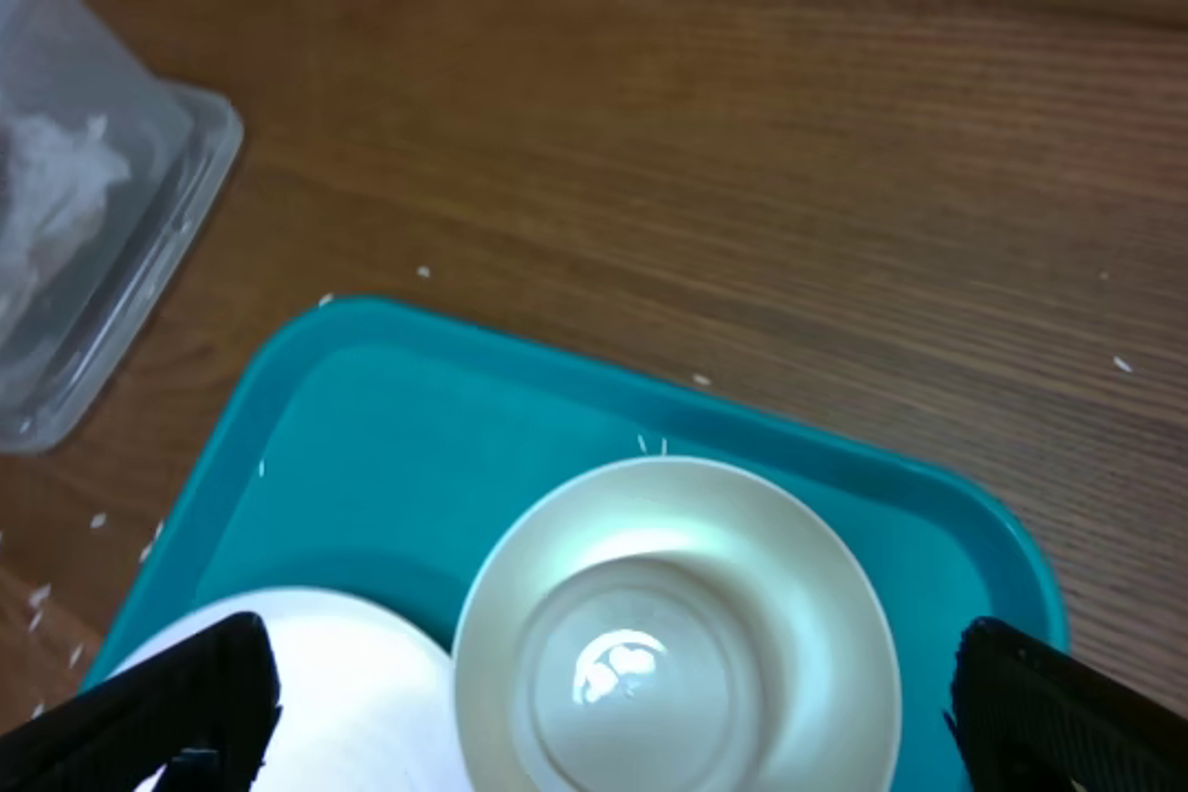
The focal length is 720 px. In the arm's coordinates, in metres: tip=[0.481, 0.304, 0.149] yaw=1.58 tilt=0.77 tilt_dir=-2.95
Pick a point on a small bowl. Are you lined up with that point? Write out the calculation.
Small bowl: at (674, 647)
Going straight down, the gripper lands at: (661, 649)
Offset right in the image ≈ 0.003 m
Offset up in the image ≈ 0.001 m
Image right, in the arm's axes = (cos(yaw), sin(yaw)) = (cos(1.58), sin(1.58)) = (-0.009, 1.000)
Image up, in the arm's axes = (-sin(yaw), cos(yaw)) = (-1.000, -0.009)
Move = offset right × image right + offset up × image up = 0.003 × (-0.009, 1.000) + 0.001 × (-1.000, -0.009) = (-0.001, 0.003) m
Goal = tip + move = (0.481, 0.304) + (-0.001, 0.003) = (0.480, 0.307) m
Length of the move = √((-0.001)² + 0.003²) = 0.003 m
Lined up (within 0.02 m)? 0.003 < 0.02, so yes
